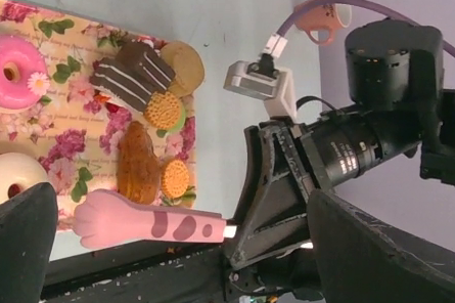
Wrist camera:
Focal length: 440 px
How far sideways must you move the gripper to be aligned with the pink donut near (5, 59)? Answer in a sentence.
With respect to the gripper tips, the lateral displacement of the pink donut near (5, 59) is 6 in to the left.
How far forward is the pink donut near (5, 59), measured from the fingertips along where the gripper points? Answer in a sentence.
The forward distance from the fingertips along the tool axis to the pink donut near (5, 59) is 8 in.
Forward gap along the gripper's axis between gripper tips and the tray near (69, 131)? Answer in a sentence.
Only counting the approach direction, the tray near (69, 131) is forward of the fingertip plane by 8 in.
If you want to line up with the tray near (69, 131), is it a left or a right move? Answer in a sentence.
With respect to the fingers, the tray near (69, 131) is located on the left.
